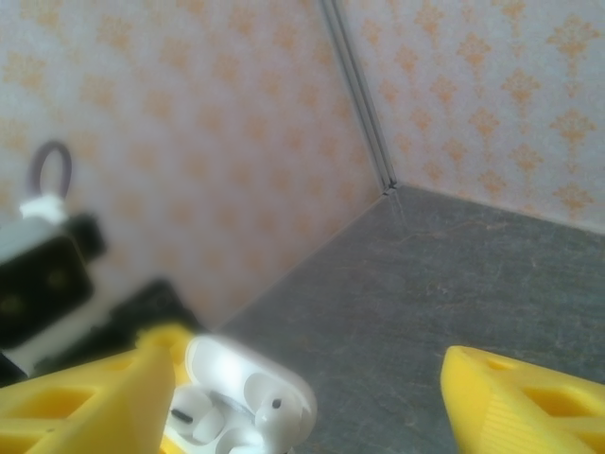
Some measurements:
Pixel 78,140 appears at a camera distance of 0.600 meters.
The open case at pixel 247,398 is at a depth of 0.134 meters.
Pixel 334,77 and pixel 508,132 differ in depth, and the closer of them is pixel 508,132.
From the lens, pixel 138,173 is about 0.663 meters away.
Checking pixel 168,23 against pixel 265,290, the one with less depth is pixel 168,23.
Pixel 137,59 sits 0.613 meters from the camera.
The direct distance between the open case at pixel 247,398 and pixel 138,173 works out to 0.618 meters.
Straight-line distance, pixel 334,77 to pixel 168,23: 0.355 meters.
